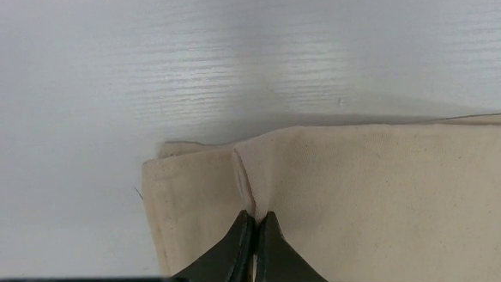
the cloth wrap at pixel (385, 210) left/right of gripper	Right
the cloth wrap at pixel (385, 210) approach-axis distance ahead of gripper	0.018 m
